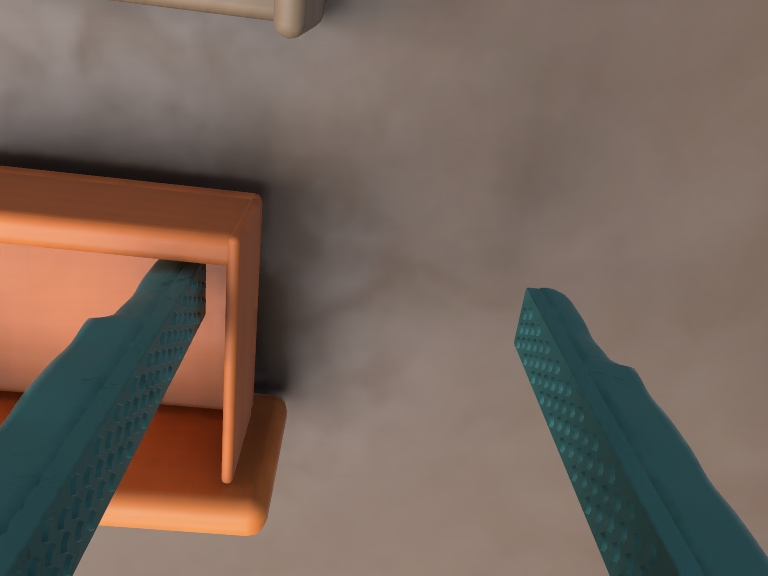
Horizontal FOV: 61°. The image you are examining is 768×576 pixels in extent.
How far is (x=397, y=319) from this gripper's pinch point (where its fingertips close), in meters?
0.05

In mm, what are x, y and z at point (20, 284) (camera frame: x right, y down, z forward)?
(-101, -1, 182)

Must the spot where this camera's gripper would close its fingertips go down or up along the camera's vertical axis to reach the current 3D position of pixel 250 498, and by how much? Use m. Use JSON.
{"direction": "down", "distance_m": 0.052}

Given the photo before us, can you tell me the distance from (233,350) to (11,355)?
8.1 centimetres

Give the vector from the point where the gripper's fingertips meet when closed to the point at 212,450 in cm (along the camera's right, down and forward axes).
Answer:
(-4.4, 4.3, 1.8)

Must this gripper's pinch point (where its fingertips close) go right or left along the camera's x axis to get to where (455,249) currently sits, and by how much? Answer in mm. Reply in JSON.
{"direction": "right", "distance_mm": 27}

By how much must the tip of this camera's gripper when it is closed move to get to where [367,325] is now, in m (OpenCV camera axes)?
(-0.001, 0.009, 0.048)

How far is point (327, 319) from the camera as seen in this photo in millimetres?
214

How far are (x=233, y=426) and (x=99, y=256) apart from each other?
0.06 m

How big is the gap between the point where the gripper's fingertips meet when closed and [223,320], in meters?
0.05

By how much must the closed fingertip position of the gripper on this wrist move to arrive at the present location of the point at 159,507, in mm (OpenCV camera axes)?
(-53, 53, -1)

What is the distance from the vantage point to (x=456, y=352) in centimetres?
22.1

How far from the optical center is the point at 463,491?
245 millimetres

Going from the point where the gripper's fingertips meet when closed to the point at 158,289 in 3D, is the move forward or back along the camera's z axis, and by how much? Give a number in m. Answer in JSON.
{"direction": "back", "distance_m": 0.028}

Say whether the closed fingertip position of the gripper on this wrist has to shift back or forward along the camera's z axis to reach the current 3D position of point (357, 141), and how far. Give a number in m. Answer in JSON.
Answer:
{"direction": "forward", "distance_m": 0.023}

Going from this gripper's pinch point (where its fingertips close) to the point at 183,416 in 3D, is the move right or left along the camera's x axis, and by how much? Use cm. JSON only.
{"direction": "left", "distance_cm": 5.6}

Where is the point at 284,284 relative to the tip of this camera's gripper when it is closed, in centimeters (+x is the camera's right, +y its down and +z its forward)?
(-2.7, -0.4, 4.1)

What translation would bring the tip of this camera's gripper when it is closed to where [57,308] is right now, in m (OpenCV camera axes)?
(-0.088, 0.003, 0.017)

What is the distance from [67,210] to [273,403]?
9.1 centimetres

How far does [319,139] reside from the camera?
7.49 inches
